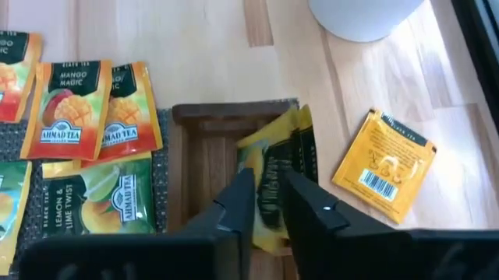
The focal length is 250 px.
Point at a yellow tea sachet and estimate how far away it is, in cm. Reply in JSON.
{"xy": [382, 171], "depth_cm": 20.1}
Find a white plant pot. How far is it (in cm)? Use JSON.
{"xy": [361, 20], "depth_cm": 20.2}
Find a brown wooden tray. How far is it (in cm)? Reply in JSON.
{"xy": [207, 125], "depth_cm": 19.5}
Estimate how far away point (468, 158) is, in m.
0.215
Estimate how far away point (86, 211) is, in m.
0.177
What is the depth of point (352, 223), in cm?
6.3
